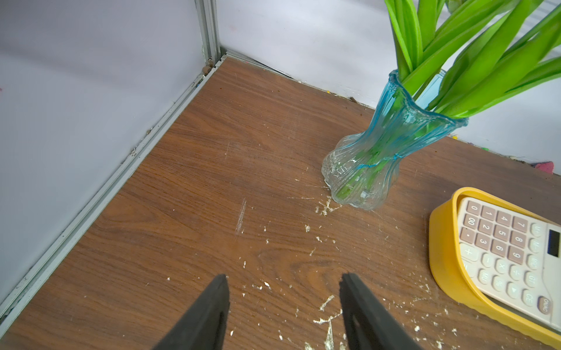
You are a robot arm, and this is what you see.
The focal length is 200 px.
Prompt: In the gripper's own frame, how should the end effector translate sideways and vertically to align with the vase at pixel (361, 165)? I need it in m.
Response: The gripper should go 0.110 m right and 0.027 m down.

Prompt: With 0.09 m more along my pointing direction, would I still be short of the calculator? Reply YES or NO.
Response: YES

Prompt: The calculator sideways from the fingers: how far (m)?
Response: Roughly 0.327 m right for the calculator.

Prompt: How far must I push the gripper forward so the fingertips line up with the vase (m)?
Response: 0.184 m forward.

